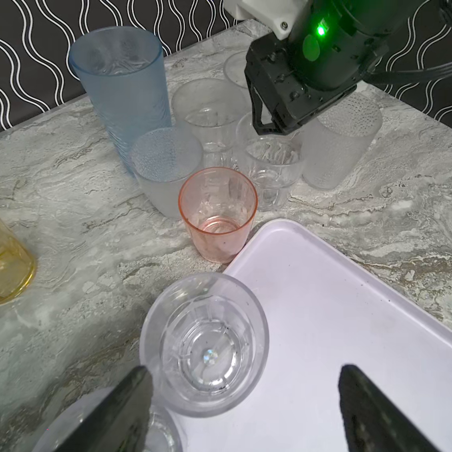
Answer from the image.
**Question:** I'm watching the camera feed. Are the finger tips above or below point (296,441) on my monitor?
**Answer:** above

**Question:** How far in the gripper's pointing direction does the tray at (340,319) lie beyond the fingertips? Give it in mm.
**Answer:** 142

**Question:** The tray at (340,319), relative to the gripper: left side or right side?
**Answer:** right

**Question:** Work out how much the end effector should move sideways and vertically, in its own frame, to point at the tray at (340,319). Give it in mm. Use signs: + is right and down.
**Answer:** (94, 114)

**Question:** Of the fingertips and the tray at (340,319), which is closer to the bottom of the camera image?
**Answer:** the fingertips

